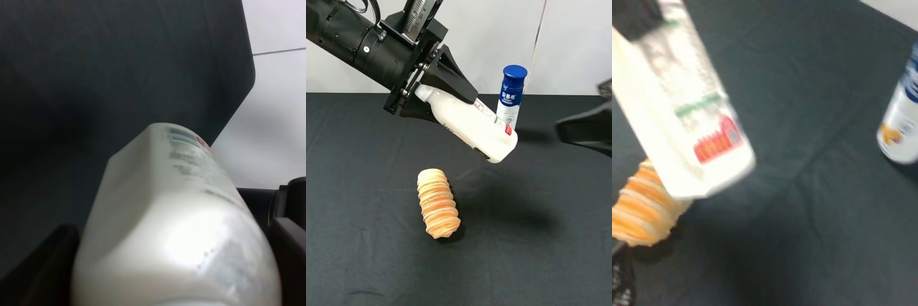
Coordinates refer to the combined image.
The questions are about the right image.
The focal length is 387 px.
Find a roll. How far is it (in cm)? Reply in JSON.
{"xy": [641, 210], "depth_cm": 36.2}
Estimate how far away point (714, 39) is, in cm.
52.7
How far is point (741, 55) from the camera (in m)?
0.51
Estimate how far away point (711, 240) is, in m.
0.39
